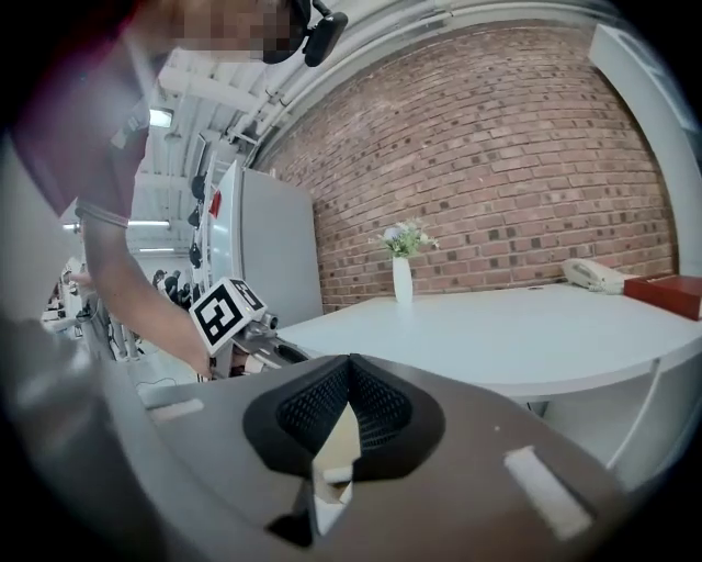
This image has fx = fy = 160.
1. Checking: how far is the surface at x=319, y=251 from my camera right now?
117.5 centimeters
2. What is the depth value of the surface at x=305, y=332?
44.8 centimeters
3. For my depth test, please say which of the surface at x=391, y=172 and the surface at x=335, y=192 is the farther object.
The surface at x=335, y=192
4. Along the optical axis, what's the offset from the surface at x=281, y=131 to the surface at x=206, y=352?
-129.0 centimeters
